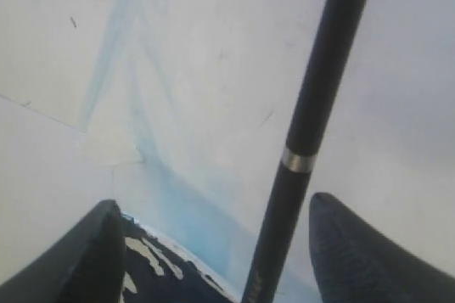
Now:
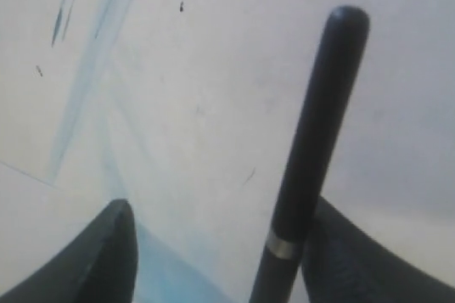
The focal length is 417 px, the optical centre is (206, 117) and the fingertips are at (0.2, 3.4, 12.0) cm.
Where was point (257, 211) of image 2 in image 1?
[273, 148]
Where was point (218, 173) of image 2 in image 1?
[238, 115]
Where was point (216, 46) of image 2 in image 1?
out of view
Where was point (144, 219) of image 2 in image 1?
[168, 161]
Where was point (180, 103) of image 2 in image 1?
[205, 48]
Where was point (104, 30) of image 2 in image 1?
out of view
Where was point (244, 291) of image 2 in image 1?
[257, 221]
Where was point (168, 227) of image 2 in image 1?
[190, 167]
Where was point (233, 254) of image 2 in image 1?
[249, 188]
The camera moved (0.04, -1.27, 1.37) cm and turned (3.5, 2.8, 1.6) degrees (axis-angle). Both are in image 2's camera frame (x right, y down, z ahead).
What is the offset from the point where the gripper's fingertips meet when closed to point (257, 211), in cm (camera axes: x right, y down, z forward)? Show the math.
Same point in image 1: (273, 148)
Lens distortion: small
Without the rotation = (273, 148) rotated by (-3.5, -2.8, -1.6) degrees = (254, 172)
Disparity in y = 172 - 211 = -39 px
Pixels from centre = 172 - 117 = 55 px
Depth = (focal length * move down - pixels from centre * move ahead) / disparity = (417 * (-1.27) - 55 * 1.37) / (-39) = (-529.59 - 75.35) / (-39) = -604.94 / (-39) = 15.5 cm
Right of the camera = (x - centre x) * depth / focal length = (257 - 206) * 15.5 / 417 = 1.9 cm
Down from the camera = (y - centre y) * depth / focal length = (211 - 117) * 15.5 / 417 = 3.5 cm
From the fingertips = (right, down, depth) - fingertips = (1.9, 3.5, 15.5) - (0.2, 3.4, 12.0) = (1.7, 0.1, 3.5) cm
Between the fingers? no
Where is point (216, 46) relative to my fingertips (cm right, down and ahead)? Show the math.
Same point in image 1: out of view, so can't triangulate
Estimated depth: about 14.8 cm
Right of the camera = (x - centre x) * depth / focal length = (216 - 206) * 14.8 / 417 = 0.4 cm
Down from the camera = (y - centre y) * depth / focal length = (46 - 117) * 14.8 / 417 = -2.5 cm
From the fingertips = (right, down, depth) - fingertips = (0.4, -2.5, 14.8) - (0.2, 3.4, 12.0) = (0.2, -5.9, 2.8) cm
Between the fingers? no
